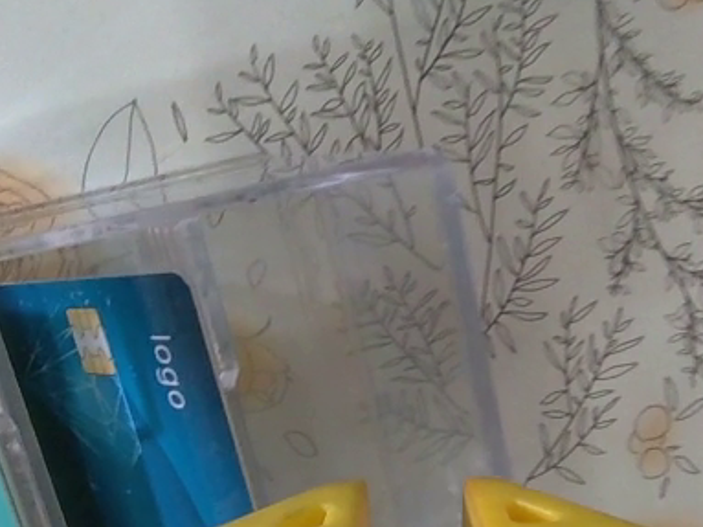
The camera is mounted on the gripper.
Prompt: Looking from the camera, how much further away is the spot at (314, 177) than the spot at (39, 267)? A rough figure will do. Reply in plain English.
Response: The distance from the camera to the spot at (314, 177) exceeds that to the spot at (39, 267) by 3 cm.

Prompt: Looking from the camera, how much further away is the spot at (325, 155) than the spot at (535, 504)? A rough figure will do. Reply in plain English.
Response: The distance from the camera to the spot at (325, 155) exceeds that to the spot at (535, 504) by 7 cm.

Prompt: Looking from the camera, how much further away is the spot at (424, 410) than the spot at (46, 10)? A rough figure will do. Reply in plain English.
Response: The distance from the camera to the spot at (424, 410) exceeds that to the spot at (46, 10) by 2 cm.

